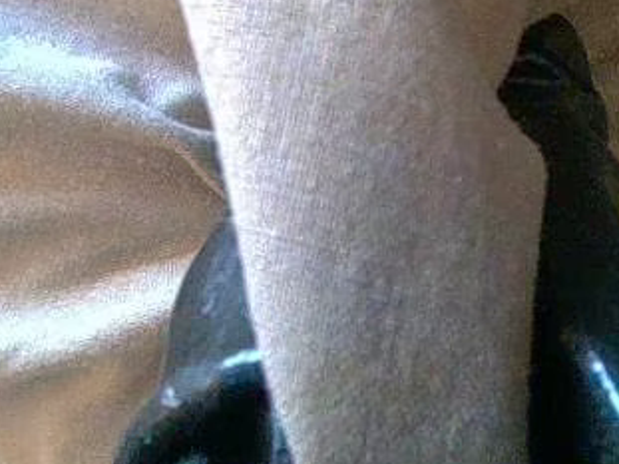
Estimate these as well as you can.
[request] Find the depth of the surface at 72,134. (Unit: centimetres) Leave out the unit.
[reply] 9.1
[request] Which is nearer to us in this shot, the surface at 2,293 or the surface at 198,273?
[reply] surface at 198,273
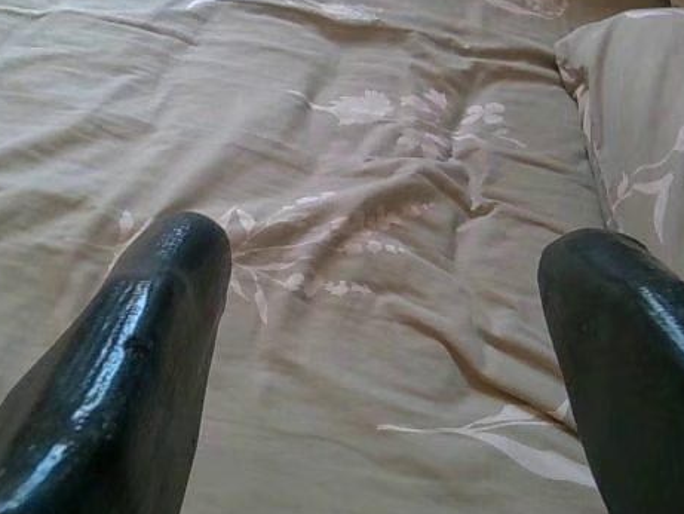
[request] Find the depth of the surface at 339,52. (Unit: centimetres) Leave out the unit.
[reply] 60.2
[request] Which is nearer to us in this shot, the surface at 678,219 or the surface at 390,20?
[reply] surface at 678,219
